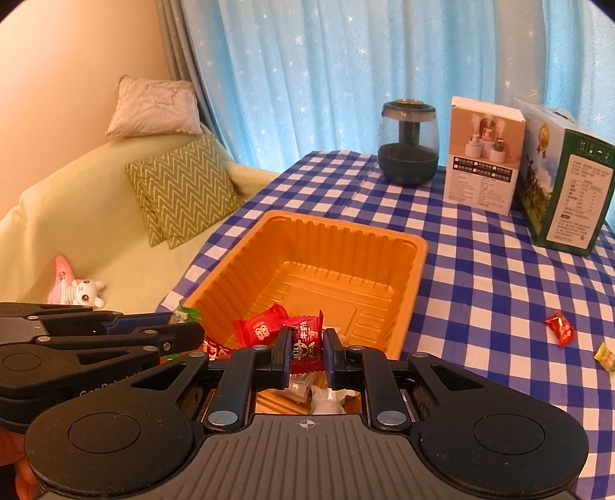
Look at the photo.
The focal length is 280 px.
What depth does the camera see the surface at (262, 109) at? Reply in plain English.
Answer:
Seen from the camera, the surface at (262, 109) lies at a depth of 107.4 centimetres.
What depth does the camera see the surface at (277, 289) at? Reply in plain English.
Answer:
Seen from the camera, the surface at (277, 289) lies at a depth of 37.3 centimetres.
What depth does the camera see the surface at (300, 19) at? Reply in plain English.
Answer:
Seen from the camera, the surface at (300, 19) lies at a depth of 67.0 centimetres.
